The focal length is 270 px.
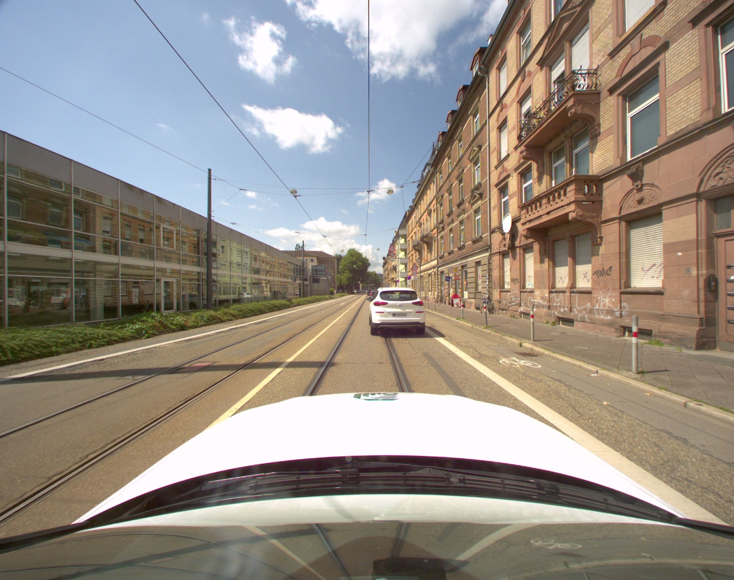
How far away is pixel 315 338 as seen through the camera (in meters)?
8.84

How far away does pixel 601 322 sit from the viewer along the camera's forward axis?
8.55 meters

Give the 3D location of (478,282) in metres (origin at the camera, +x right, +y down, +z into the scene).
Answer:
(7.35, -0.40, 19.00)

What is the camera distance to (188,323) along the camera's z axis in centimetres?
1192

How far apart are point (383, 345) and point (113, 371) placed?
19.2 ft

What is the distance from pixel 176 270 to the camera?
17.8m

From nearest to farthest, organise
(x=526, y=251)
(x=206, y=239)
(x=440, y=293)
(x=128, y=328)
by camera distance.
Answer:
(x=128, y=328), (x=526, y=251), (x=206, y=239), (x=440, y=293)

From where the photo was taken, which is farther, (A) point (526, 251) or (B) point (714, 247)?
(A) point (526, 251)

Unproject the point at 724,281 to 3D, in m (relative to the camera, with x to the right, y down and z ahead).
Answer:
(7.57, -0.16, 5.89)

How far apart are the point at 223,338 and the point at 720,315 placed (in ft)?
42.4

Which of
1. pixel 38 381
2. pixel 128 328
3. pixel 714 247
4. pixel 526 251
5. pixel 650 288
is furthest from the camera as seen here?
pixel 526 251

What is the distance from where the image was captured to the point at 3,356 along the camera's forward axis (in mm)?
6239

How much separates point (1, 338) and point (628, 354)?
14239 millimetres

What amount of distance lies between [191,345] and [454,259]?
1983 cm

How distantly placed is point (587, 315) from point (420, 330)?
18.4 ft

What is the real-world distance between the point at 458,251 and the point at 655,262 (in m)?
15.5

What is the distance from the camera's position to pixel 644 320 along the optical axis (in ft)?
23.7

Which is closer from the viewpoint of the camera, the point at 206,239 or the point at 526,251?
the point at 526,251

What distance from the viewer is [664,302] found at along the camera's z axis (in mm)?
6786

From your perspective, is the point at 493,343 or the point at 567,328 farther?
the point at 567,328

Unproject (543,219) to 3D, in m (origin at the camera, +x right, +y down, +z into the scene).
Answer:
(6.35, -2.53, 10.19)

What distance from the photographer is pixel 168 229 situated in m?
17.2

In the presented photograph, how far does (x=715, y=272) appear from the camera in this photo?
6017 mm
